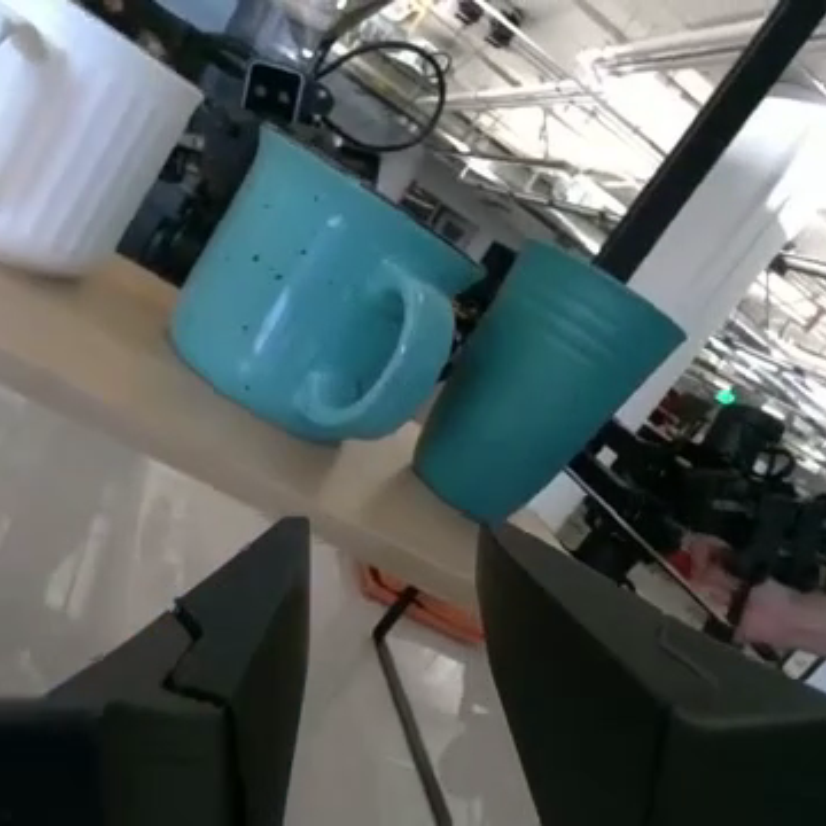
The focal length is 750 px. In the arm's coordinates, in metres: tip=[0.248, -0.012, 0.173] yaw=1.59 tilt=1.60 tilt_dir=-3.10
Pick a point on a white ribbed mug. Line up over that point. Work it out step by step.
White ribbed mug: pixel (49, 138)
Where the gripper would land: below the image
Error right in the image ≈ -0.127 m
Error up in the image ≈ 0.175 m
Image right, in the arm's axes = (cos(yaw), sin(yaw)) = (cos(1.59), sin(1.59)) = (-0.019, 1.000)
Image up, in the arm's axes = (-sin(yaw), cos(yaw)) = (-1.000, -0.019)
Move = error right × image right + error up × image up = -0.127 × (-0.019, 1.000) + 0.175 × (-1.000, -0.019) = (-0.173, -0.130) m
New position = tip + move = (0.248, -0.012) + (-0.173, -0.130) = (0.075, -0.142) m
Distance to move = √((-0.173)² + (-0.130)²) = 0.216 m
Lined up before moving (within 0.02 m)? 0.216 ≥ 0.02, so no
